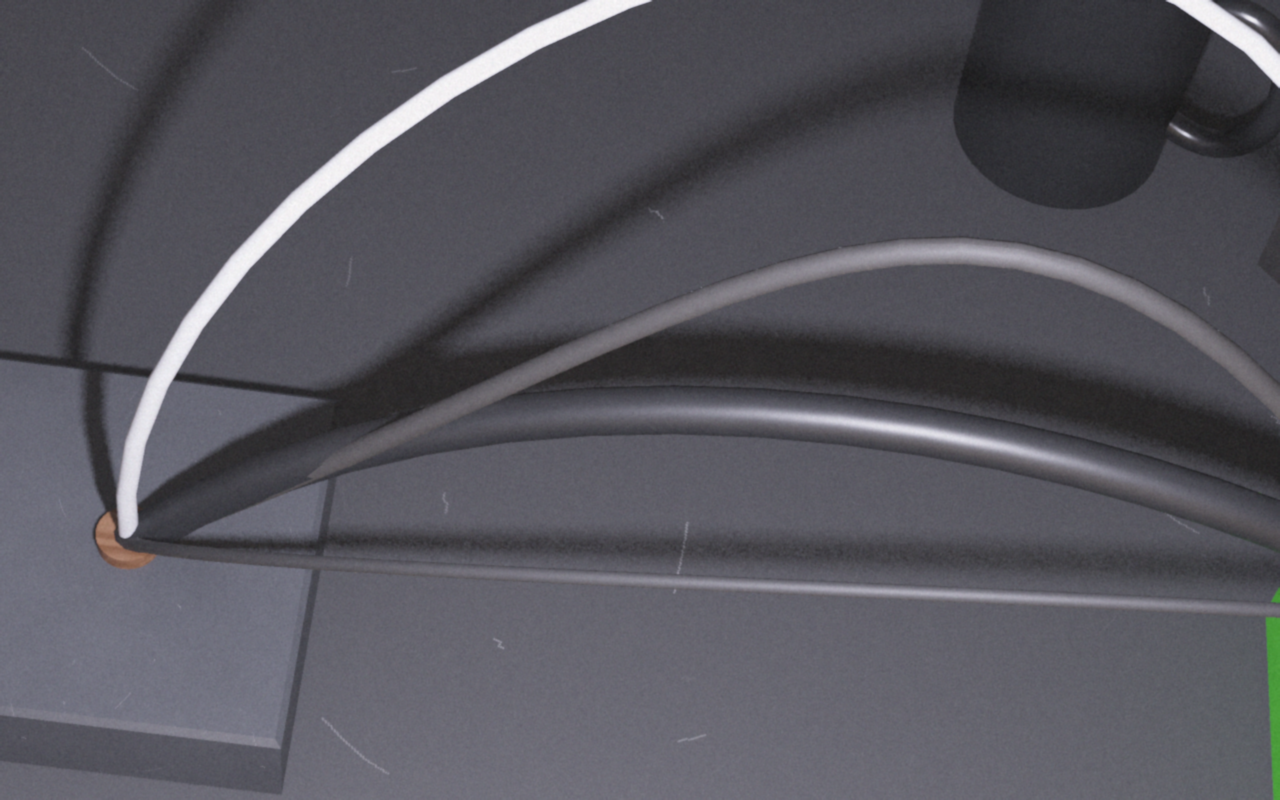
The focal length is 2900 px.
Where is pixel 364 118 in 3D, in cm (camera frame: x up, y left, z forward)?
(9.8, 9.6, 101.1)

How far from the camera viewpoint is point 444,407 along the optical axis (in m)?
0.78

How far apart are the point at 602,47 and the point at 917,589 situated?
378 millimetres

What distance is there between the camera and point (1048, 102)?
0.98m

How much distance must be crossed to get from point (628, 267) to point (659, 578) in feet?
0.90

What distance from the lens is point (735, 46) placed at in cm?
104.6

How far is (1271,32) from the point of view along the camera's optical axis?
0.95 meters

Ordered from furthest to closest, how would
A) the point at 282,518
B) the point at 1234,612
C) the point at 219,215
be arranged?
1. the point at 219,215
2. the point at 282,518
3. the point at 1234,612

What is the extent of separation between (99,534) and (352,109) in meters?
0.21

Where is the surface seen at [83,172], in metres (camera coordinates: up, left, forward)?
(0.078, 0.190, 0.986)

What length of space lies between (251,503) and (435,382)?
0.13 meters

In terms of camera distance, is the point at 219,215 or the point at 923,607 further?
the point at 219,215

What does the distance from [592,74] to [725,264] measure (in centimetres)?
9.3

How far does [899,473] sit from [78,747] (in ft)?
0.92

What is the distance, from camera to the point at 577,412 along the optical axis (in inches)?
30.75

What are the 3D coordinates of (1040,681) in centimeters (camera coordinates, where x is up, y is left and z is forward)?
(-8.9, -12.6, 91.0)

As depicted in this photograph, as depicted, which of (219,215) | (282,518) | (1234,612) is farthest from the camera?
(219,215)

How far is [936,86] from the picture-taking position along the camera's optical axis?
1045 millimetres

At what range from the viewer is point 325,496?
2.910 feet

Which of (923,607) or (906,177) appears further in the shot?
(906,177)

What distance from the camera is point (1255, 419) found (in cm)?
97.5

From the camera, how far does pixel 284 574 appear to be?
34.15 inches
